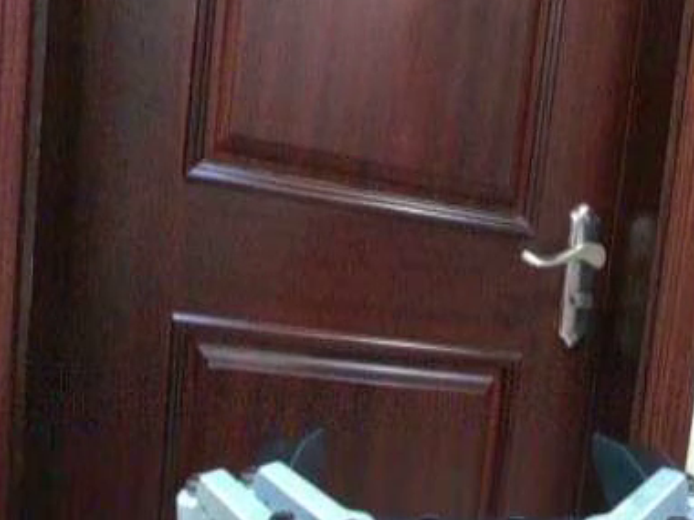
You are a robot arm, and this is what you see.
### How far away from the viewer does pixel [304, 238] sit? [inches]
The estimated depth of pixel [304, 238] from the camera is 29.2 in.

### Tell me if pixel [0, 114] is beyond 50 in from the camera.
No

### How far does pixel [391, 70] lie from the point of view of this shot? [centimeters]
From where the picture was taken, pixel [391, 70] is about 73.3 cm away.

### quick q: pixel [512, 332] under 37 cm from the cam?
No

